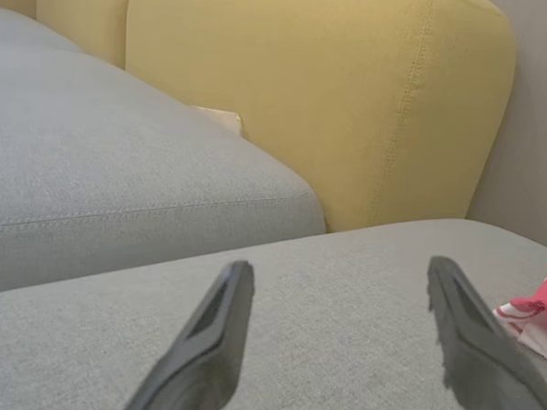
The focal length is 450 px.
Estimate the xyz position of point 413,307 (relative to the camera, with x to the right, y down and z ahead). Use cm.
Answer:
(10.8, 7.9, 33.5)

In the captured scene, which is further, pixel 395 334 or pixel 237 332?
pixel 395 334

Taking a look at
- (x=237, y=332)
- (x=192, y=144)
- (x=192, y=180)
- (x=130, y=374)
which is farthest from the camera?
(x=192, y=144)

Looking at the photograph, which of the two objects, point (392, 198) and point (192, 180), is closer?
point (192, 180)

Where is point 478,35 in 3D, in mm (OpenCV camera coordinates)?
(312, -261, 667)

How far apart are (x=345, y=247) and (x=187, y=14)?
2.988ft

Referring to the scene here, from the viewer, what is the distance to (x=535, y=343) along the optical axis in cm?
29.9

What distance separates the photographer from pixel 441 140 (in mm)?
707

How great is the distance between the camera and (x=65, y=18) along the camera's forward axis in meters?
1.967

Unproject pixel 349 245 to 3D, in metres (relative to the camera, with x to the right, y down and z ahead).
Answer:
(0.078, 0.041, 0.454)

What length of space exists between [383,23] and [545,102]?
33.6 cm

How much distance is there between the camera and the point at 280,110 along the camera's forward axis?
860 mm

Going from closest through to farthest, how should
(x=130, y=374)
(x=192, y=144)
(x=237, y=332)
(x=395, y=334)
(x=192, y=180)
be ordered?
(x=237, y=332)
(x=130, y=374)
(x=395, y=334)
(x=192, y=180)
(x=192, y=144)

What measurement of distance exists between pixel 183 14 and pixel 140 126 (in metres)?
0.557

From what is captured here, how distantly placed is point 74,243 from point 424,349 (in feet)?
1.244

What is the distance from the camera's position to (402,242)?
1.564 ft

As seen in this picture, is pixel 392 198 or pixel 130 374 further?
pixel 392 198

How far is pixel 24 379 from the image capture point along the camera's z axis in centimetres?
23.0

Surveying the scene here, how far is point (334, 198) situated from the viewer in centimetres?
75.2

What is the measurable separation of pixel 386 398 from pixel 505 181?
710 millimetres

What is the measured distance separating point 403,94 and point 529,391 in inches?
25.15

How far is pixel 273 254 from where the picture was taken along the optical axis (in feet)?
1.349

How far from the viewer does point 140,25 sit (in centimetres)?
139.7
